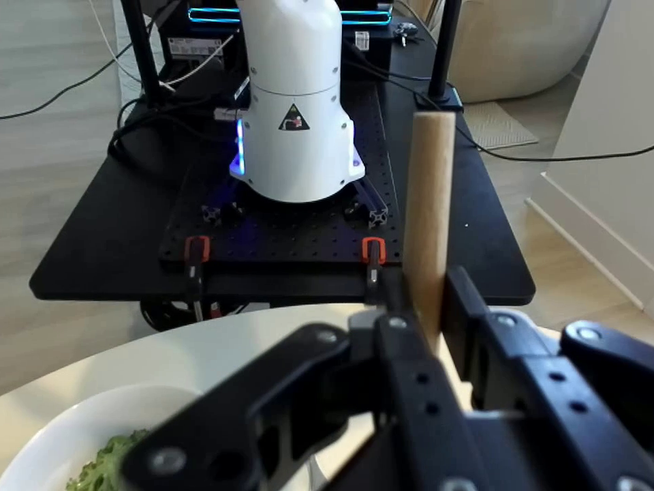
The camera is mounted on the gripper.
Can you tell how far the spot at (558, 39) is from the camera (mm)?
2570 millimeters

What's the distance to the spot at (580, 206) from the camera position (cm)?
181.7 centimeters

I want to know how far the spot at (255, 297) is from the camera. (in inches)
22.9 inches

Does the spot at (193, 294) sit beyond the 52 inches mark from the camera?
no

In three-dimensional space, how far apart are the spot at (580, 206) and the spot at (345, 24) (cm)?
126.3 centimeters

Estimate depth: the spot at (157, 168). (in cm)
78.1 centimeters

